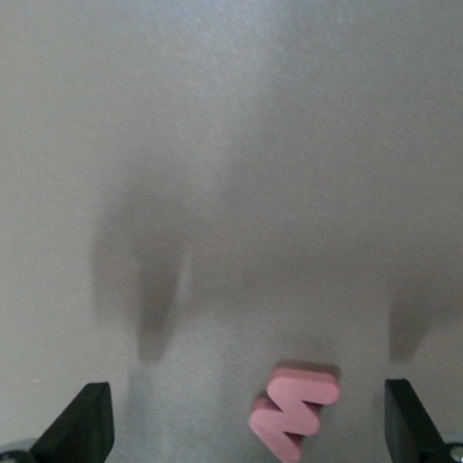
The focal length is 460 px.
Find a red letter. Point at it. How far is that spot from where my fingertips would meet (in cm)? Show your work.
Where the fingertips would meet: pixel (249, 387), depth ≈ 16.4 cm
Red letter: pixel (297, 413), depth ≈ 16.8 cm
Forward = object depth - fingertip depth = 16.8 - 16.4 = 0.4 cm
Right of the fingertips ≈ 1.7 cm
Down from the fingertips ≈ 1.1 cm
Straight-line distance = √(forward² + right² + down²) = √(0.4² + 1.7² + 1.1²) = 2.1 cm
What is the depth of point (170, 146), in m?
0.164
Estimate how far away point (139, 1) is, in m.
0.157
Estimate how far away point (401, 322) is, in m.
0.172
